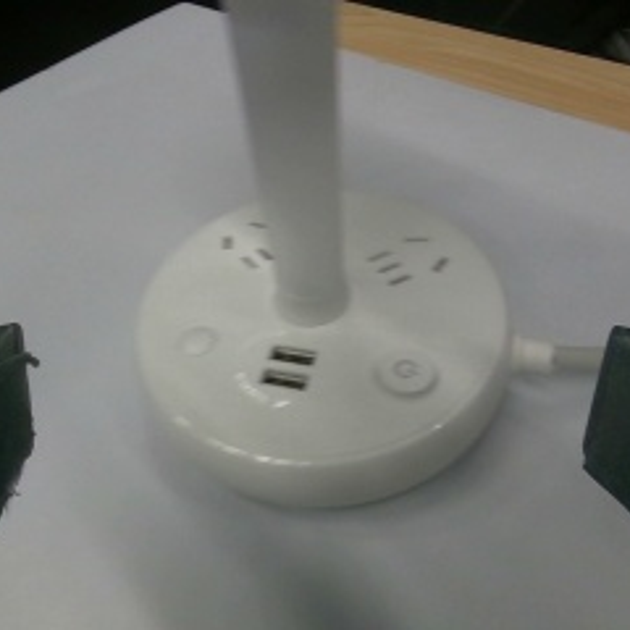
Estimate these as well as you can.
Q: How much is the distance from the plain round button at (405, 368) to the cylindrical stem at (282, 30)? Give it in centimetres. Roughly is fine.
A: The distance is about 9 cm.
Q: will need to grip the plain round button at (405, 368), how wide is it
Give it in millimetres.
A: Looks like 16 mm.
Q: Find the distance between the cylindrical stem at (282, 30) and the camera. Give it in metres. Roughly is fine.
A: Close to 0.11 m.
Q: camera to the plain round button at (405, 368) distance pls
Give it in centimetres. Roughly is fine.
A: Close to 16 cm.
